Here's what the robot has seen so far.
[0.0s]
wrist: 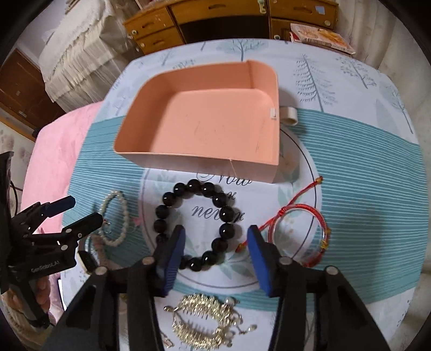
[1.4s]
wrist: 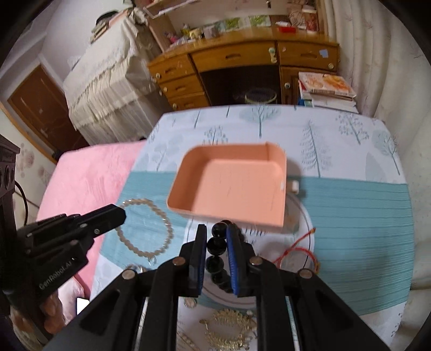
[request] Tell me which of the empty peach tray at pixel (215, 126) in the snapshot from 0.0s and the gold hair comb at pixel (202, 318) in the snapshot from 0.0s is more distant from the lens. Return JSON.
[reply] {"estimate": "empty peach tray"}
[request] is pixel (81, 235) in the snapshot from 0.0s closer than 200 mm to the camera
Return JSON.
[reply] {"estimate": true}
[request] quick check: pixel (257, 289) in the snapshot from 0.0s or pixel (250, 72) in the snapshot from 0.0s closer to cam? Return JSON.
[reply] {"estimate": "pixel (257, 289) in the snapshot from 0.0s"}
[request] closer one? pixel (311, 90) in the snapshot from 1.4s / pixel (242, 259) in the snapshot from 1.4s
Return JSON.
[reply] {"estimate": "pixel (242, 259) in the snapshot from 1.4s"}
